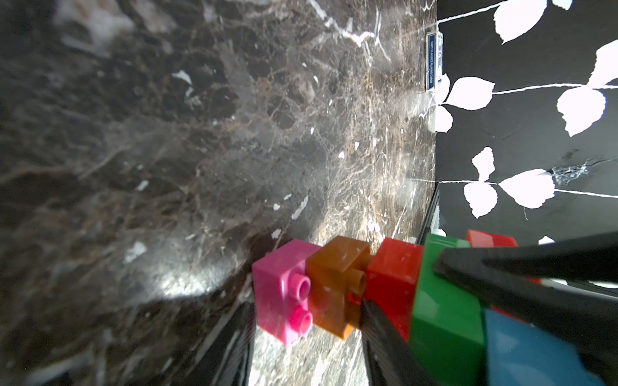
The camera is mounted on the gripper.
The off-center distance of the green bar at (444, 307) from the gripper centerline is 0.046 m to the right.
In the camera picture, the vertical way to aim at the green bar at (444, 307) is up.
